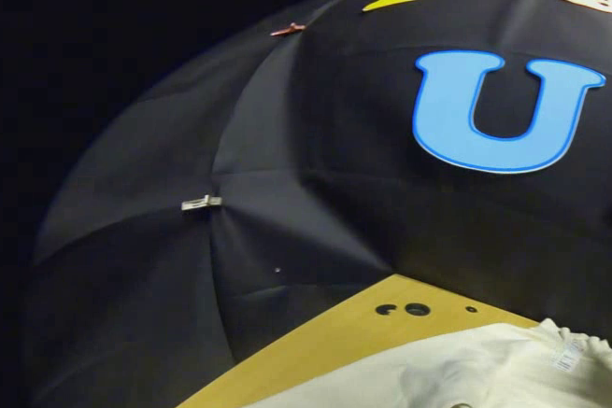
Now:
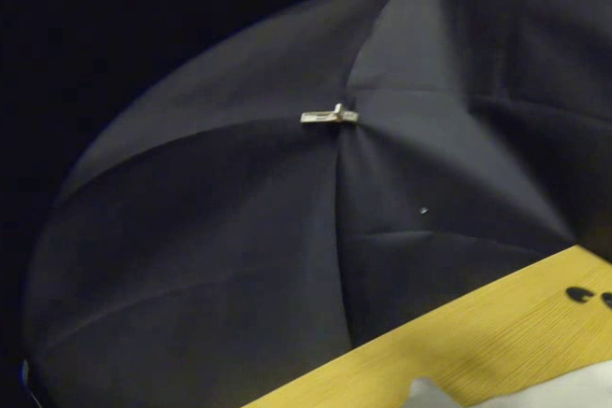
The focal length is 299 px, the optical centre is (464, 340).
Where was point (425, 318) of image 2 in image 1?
[276, 342]
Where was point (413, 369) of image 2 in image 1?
[271, 370]
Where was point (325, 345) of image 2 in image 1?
hidden
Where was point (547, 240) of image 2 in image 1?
[371, 274]
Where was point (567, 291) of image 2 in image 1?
[376, 309]
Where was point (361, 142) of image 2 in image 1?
[225, 222]
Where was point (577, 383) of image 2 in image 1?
[371, 362]
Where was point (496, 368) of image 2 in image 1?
[318, 362]
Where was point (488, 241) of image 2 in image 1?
[327, 284]
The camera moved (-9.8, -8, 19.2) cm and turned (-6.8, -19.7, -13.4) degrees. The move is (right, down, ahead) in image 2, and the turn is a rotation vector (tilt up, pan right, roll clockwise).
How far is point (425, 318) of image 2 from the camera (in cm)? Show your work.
Same point in image 1: (276, 342)
Lens distortion: too large to triangulate
Depth by eye ~ 31.6 cm
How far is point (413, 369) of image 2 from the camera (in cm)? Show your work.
Same point in image 1: (271, 370)
Lens distortion: too large to triangulate
Depth by eye ~ 26.3 cm
